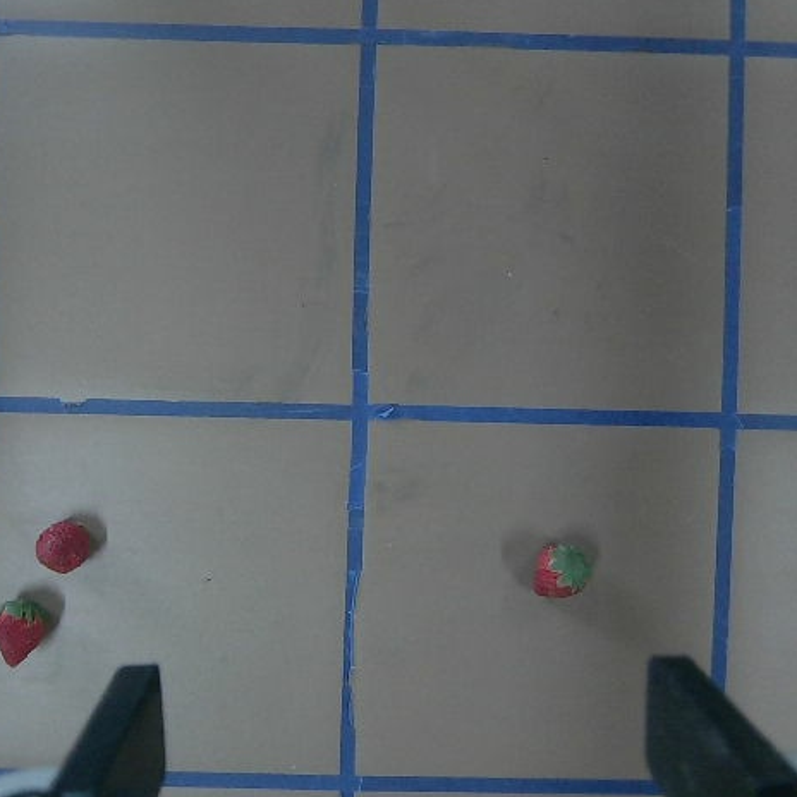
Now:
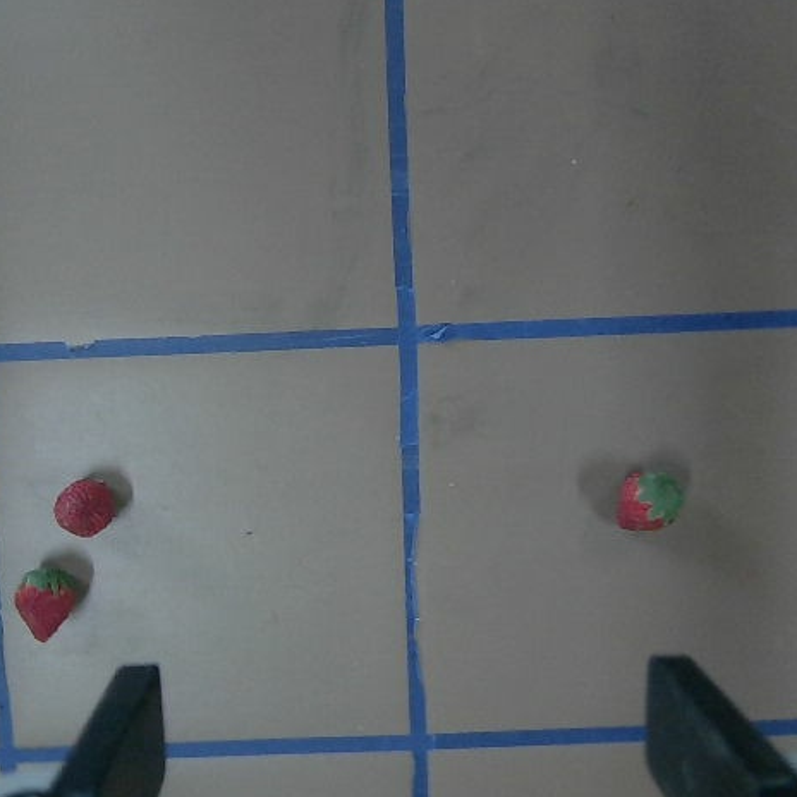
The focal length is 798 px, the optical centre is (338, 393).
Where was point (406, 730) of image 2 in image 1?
[336, 771]
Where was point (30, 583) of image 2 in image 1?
[6, 611]
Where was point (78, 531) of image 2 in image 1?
[54, 567]
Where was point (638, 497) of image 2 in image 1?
[550, 566]
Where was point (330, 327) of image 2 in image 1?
[293, 400]
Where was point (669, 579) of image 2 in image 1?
[578, 643]
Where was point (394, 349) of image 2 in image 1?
[347, 423]
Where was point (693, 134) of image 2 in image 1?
[609, 259]
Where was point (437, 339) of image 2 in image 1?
[385, 417]
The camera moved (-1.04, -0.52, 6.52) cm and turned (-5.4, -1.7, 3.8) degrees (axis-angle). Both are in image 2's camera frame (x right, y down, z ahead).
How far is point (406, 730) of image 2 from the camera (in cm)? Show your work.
In image 1: (336, 771)
Lens distortion: small
With the camera's turn undone = (336, 771) rotated by (5.4, 1.7, -3.8) degrees = (381, 681)
Disparity in y = 681 - 730 = -49 px
Pixels from centre = 681 - 393 = 288 px
Depth = (focal length · move down - pixels from centre · move ahead) / disparity = (798 · (-0.52) - 288 · 6.52) / (-49) = (-414.96 - 1877.76) / (-49) = -2292.72 / (-49) = 46.8 cm
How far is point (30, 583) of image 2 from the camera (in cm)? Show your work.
In image 1: (6, 611)
Lens distortion: small
With the camera's turn undone = (6, 611) rotated by (5.4, 1.7, -3.8) degrees = (52, 550)
Disparity in y = 550 - 583 = -33 px
Pixels from centre = 550 - 393 = 157 px
Depth = (focal length · move down - pixels from centre · move ahead) / disparity = (798 · (-0.52) - 157 · 6.52) / (-33) = (-414.96 - 1023.64) / (-33) = -1438.6 / (-33) = 43.6 cm
